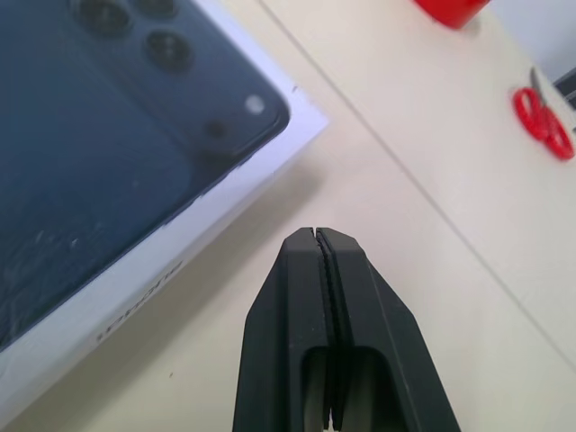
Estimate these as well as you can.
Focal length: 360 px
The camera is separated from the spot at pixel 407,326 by 2.5 inches.
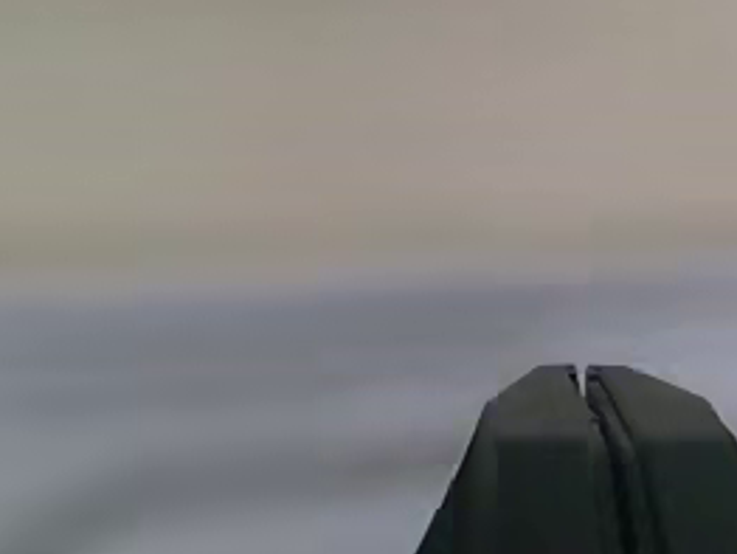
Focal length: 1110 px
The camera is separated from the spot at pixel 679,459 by 2.8 inches.
